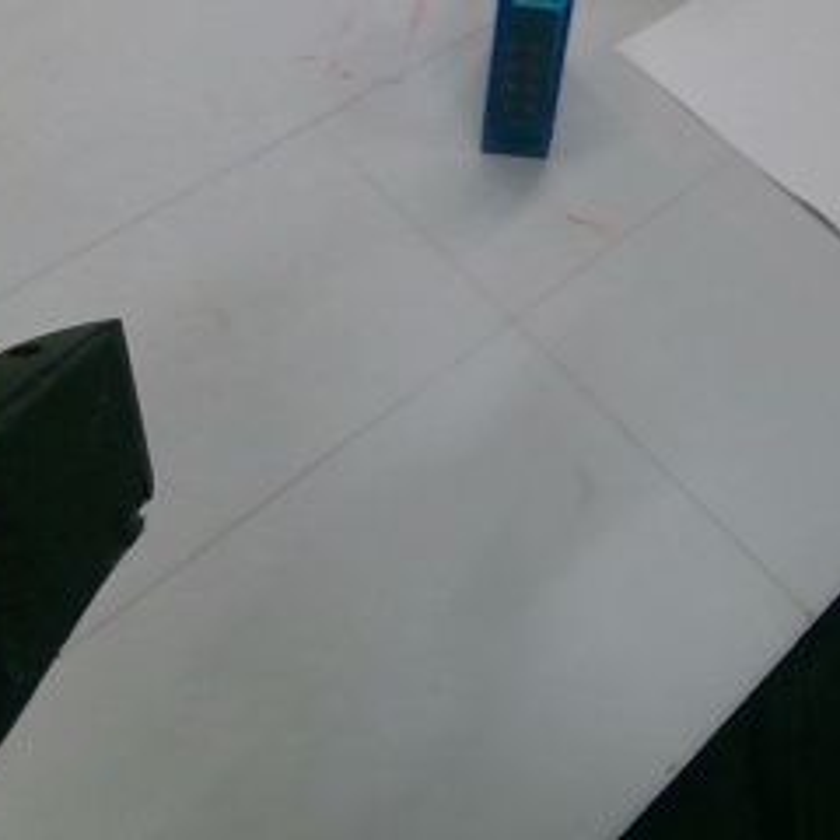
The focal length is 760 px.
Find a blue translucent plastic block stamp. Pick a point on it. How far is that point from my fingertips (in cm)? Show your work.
Where the fingertips would meet: at (502, 387), depth ≈ 10.8 cm
Blue translucent plastic block stamp: at (516, 110), depth ≈ 21.9 cm
Ahead = object depth - fingertip depth = 21.9 - 10.8 = 11.1 cm
Right of the fingertips ≈ 0.9 cm
Down from the fingertips ≈ -8.5 cm
Straight-line distance = sqrt(ahead^2 + right^2 + down^2) = sqrt(11.1^2 + 0.9^2 + (-8.5)^2) = 14.0 cm
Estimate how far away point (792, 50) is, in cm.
26.3
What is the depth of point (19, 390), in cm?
6.9
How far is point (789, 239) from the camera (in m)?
0.23
